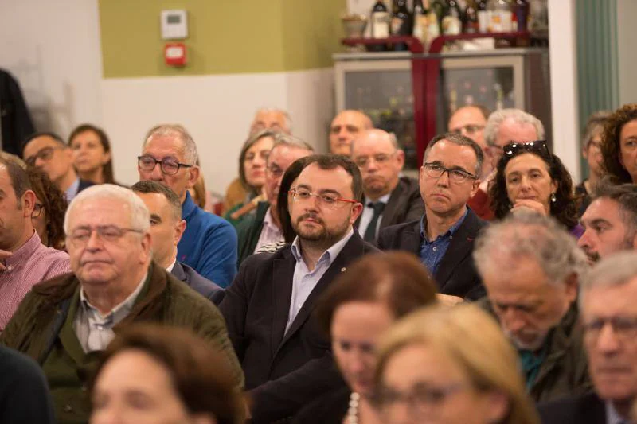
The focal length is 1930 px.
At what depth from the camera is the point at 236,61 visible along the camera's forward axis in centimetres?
1196

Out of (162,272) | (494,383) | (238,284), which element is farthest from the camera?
(238,284)

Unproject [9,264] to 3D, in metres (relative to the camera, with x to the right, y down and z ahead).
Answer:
(-1.04, 0.18, 6.46)

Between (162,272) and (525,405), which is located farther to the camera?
(162,272)

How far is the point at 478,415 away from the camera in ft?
10.2

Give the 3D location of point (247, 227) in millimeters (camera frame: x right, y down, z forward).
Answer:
(-308, 69, 8319)

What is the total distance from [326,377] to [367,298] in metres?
1.70

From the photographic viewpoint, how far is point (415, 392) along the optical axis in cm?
306

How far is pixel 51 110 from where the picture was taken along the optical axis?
1290 centimetres

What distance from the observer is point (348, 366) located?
3784 millimetres

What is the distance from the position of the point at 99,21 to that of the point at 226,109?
1.00 metres

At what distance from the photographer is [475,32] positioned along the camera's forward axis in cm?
1253

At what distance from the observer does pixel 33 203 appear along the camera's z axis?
6733 millimetres

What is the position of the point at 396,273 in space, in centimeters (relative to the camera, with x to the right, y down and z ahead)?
(16, 13, 394)

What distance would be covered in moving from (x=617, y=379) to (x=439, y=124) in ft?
30.0

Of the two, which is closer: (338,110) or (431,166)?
(431,166)

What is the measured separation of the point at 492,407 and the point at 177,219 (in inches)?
138

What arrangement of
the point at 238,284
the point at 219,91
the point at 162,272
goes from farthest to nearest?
the point at 219,91, the point at 238,284, the point at 162,272

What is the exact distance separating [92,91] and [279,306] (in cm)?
710

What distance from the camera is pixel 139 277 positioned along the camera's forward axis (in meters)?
5.16

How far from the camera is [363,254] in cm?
609

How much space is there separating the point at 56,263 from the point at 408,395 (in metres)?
3.55

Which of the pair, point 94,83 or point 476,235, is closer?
point 476,235
